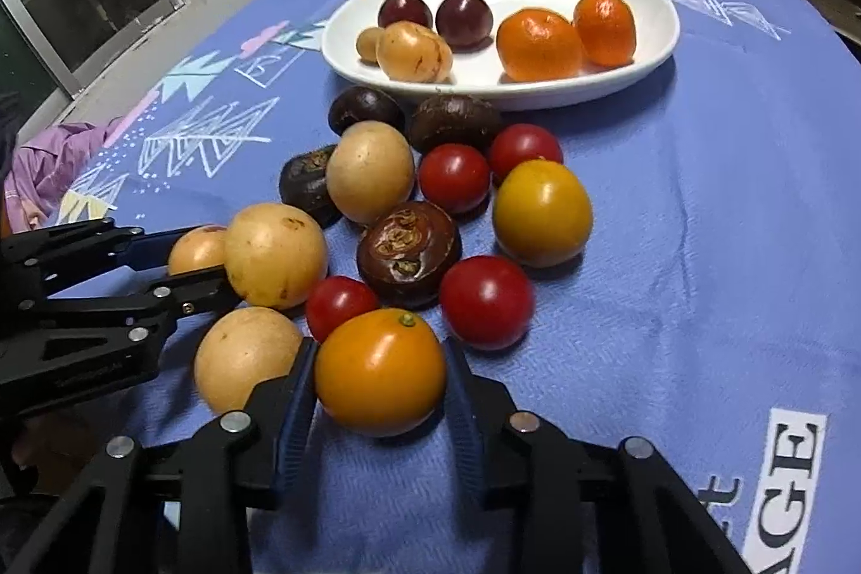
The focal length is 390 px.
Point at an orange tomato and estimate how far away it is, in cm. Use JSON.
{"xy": [380, 373], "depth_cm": 9.7}
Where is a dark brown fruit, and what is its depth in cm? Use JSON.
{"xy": [407, 253], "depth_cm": 14.1}
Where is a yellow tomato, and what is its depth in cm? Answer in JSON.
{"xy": [543, 211], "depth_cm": 11.9}
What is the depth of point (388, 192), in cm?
15.8
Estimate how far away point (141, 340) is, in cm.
11.1
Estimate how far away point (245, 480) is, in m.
0.062
